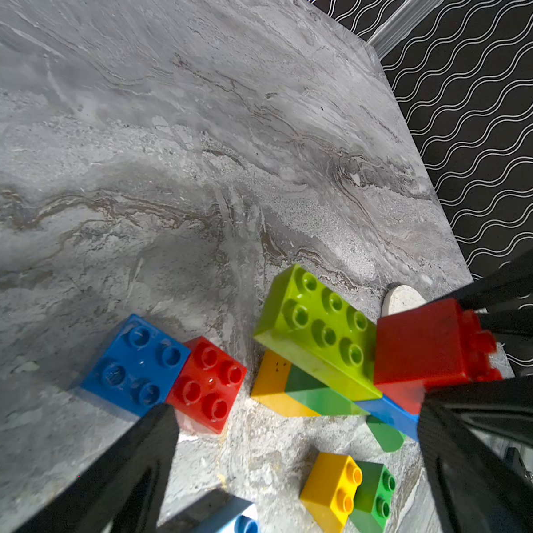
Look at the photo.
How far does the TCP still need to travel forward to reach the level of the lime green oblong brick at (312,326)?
3.9 centimetres.

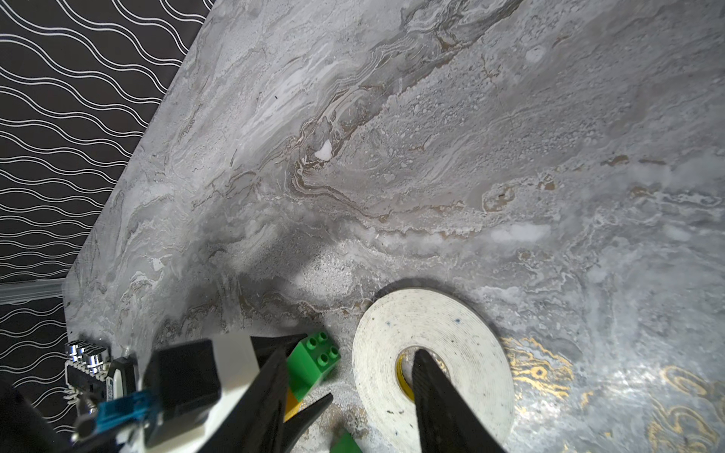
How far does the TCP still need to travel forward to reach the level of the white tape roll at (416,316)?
8.3 centimetres.

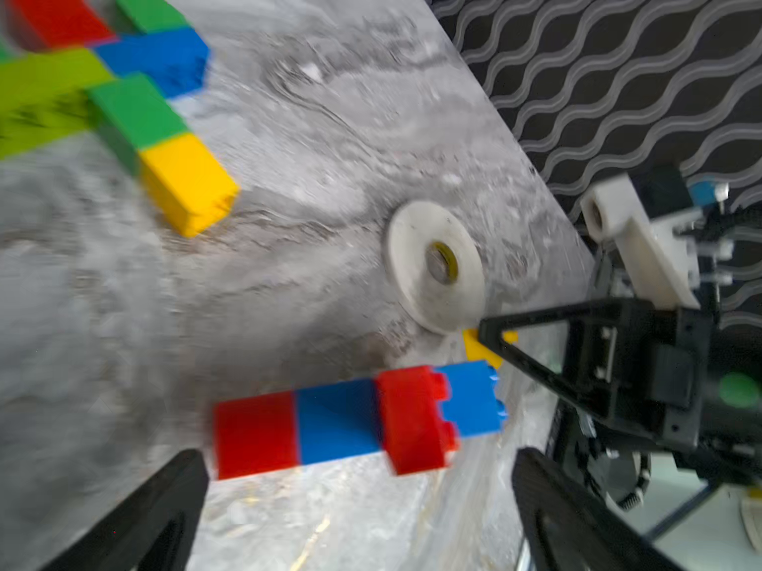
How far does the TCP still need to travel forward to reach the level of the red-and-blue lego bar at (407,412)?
2.0 centimetres.

